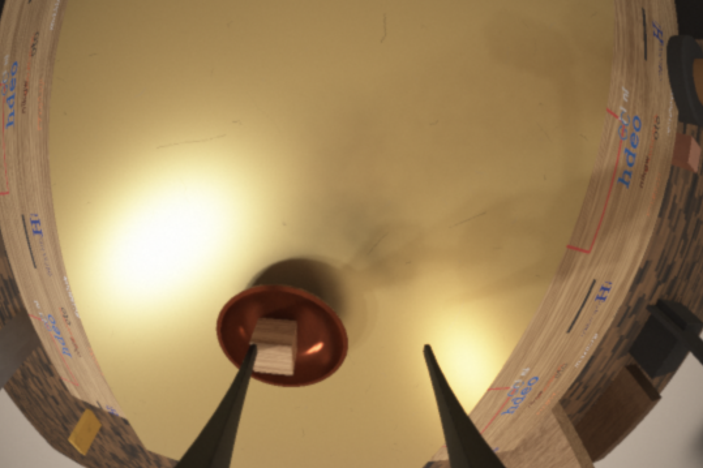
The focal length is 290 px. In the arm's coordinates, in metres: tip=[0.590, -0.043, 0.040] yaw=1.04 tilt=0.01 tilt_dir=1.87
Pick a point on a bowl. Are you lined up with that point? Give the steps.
Bowl: pixel (312, 331)
Spot straight below the gripper: (340, 333)
Gap right in the image ≈ -0.018 m
Gap up in the image ≈ -0.009 m
Image right, in the arm's axes = (cos(yaw), sin(yaw)) = (cos(1.04), sin(1.04)) = (0.506, 0.862)
Image up, in the arm's axes = (-sin(yaw), cos(yaw)) = (-0.862, 0.506)
Move = gap right × image right + gap up × image up = -0.018 × (0.506, 0.862) + (-0.009) × (-0.862, 0.506) = (-0.001, -0.020) m
Goal = tip + move = (0.590, -0.043) + (-0.001, -0.020) = (0.589, -0.063) m
Length of the move = √((-0.001)² + (-0.020)²) = 0.02002 m
Lined up (within 0.02 m)? 0.02002 ≥ 0.02, so no
